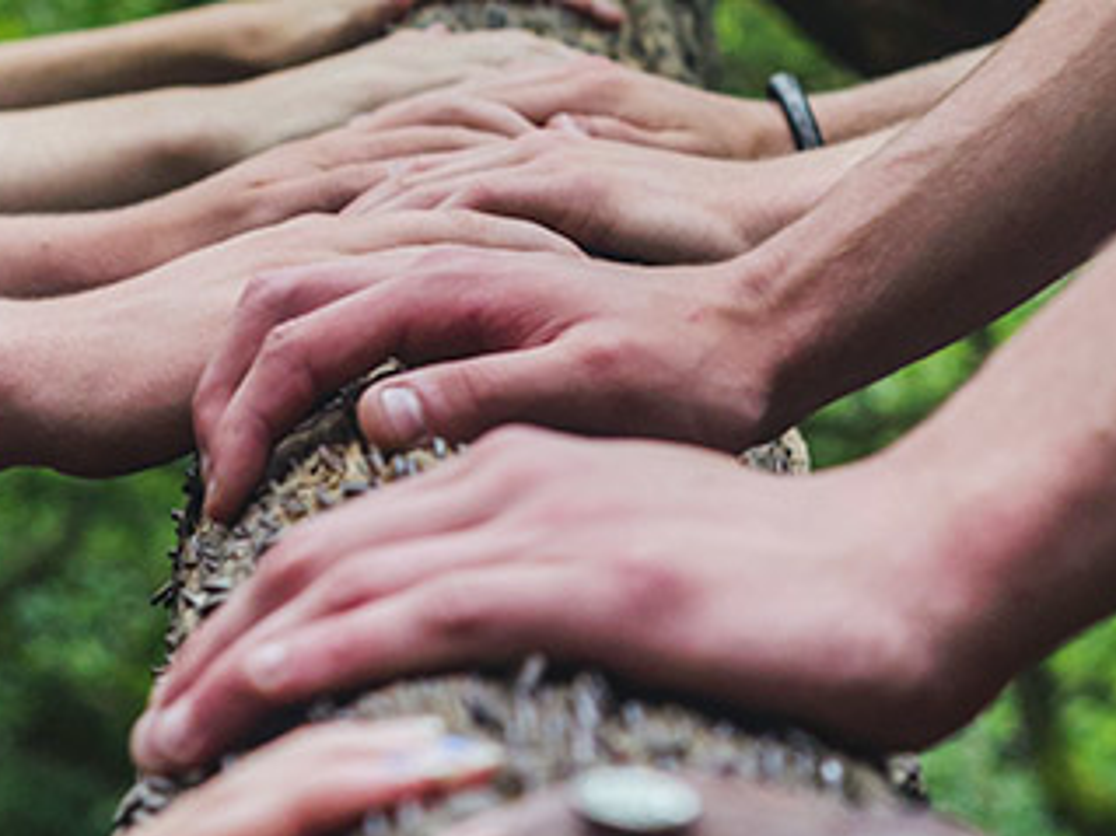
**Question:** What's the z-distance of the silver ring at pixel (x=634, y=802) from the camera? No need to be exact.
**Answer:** Roughly 18 inches.

